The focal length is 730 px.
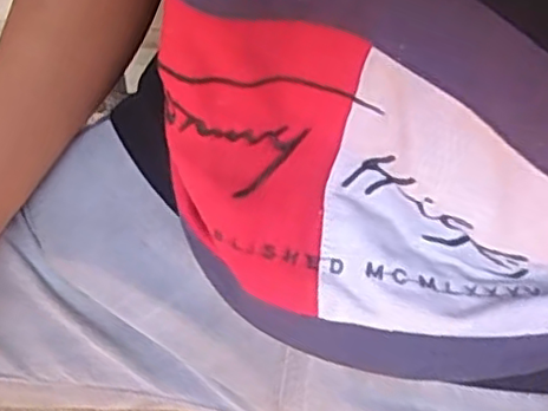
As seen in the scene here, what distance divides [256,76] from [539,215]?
11.1 centimetres

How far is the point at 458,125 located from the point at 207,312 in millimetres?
161

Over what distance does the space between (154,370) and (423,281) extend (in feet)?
0.512

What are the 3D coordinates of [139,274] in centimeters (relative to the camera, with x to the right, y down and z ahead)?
(-6.9, 3.6, 37.4)

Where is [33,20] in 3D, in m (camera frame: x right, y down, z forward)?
(-0.132, -0.102, 0.382)

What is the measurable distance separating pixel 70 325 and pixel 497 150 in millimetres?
234

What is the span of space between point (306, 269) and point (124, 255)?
104 millimetres

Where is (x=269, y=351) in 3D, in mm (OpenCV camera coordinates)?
(-4, 69, 368)

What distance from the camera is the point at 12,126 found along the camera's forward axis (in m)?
0.365

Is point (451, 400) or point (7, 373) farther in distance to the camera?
point (7, 373)

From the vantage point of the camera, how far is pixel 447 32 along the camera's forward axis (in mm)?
255

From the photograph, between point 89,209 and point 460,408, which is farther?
point 89,209

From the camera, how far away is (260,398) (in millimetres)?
378

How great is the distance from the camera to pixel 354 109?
302 millimetres

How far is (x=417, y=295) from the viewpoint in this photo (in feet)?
1.037

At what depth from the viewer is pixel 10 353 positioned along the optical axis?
0.388 meters

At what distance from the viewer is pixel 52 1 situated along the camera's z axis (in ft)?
1.254

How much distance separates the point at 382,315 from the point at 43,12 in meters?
0.234

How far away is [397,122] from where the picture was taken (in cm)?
29.2

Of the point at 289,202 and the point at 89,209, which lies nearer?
the point at 289,202

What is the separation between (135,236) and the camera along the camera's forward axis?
378 mm
